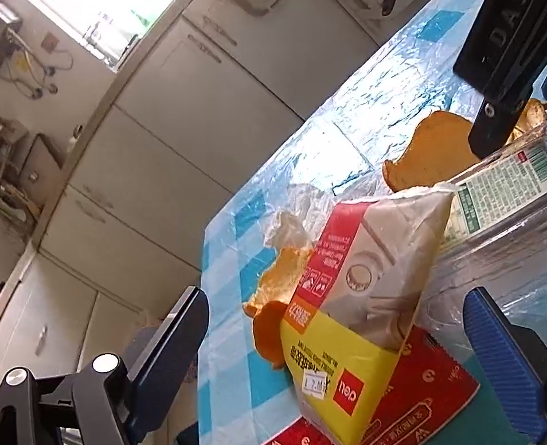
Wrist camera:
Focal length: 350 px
### Do you have the peel in sight? Write 1 for yes and 0 for no.
1

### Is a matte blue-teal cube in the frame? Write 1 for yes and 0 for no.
0

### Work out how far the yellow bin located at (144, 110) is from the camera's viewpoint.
This image doesn't seem to have a yellow bin in it.

